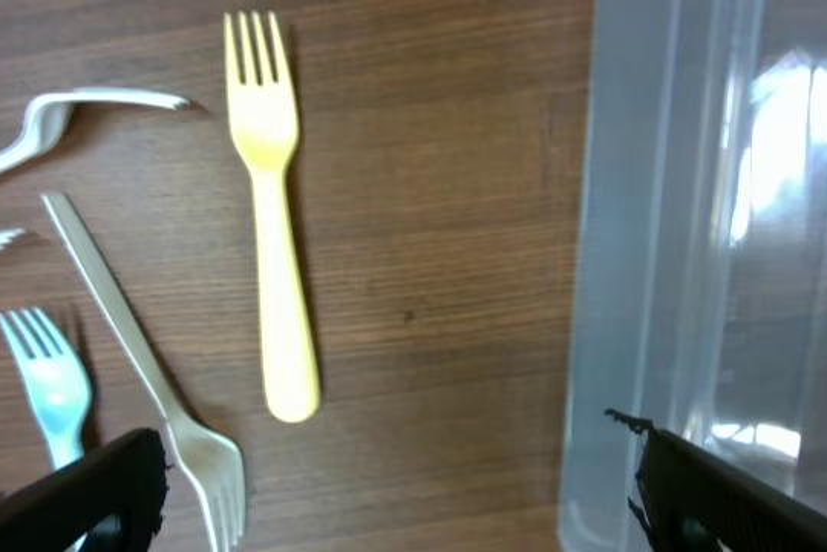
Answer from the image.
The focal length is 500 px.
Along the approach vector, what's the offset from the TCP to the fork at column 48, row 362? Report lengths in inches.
roughly 3.9 inches
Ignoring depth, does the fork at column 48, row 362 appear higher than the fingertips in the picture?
yes
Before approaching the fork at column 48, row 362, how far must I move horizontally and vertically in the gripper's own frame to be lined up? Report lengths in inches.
5.9 inches to the left / 2.0 inches down
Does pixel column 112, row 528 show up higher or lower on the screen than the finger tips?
lower
